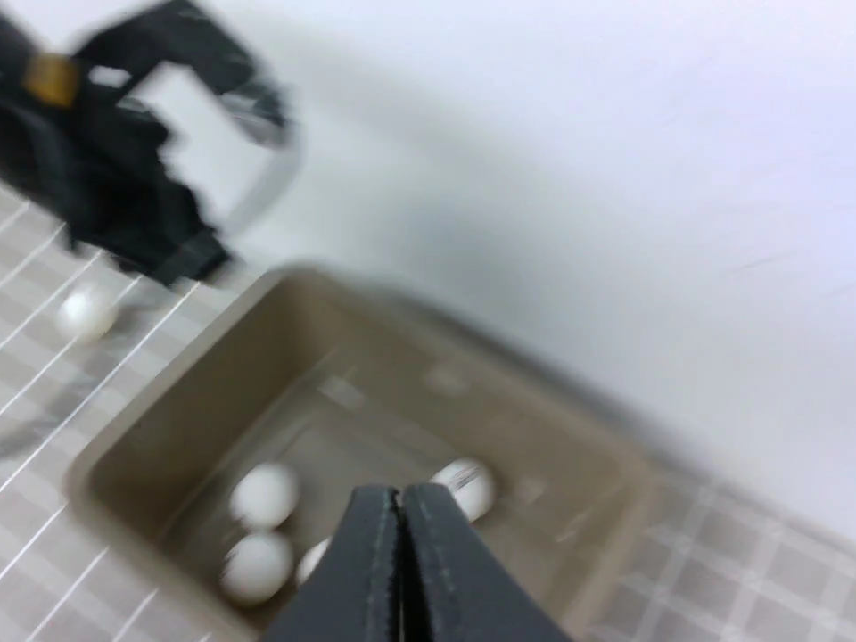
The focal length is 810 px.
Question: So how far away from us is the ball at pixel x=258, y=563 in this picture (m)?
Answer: 0.532 m

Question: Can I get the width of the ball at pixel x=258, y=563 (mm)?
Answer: 52 mm

